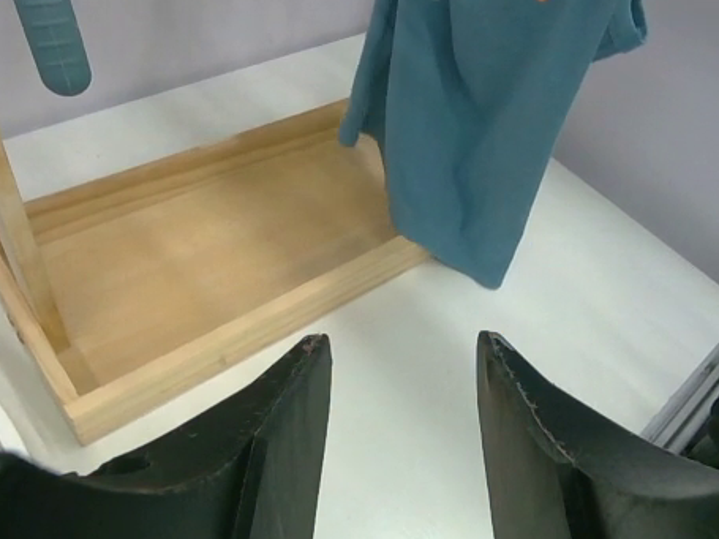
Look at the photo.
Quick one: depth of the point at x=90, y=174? about 0.72 metres
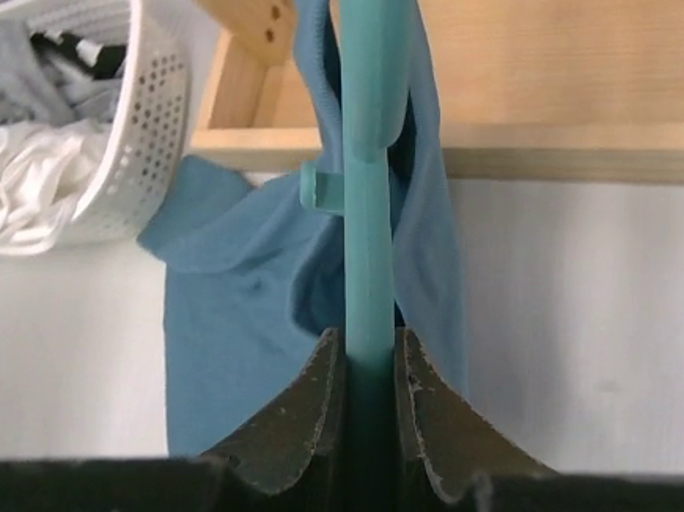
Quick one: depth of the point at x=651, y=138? about 0.31 metres
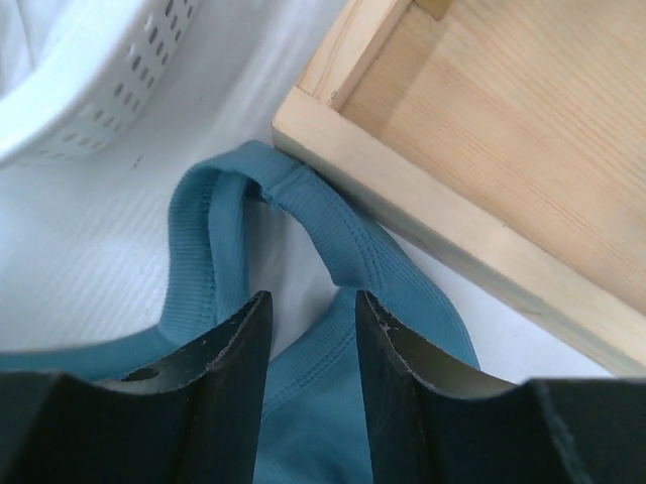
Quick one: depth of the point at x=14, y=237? about 0.17 metres
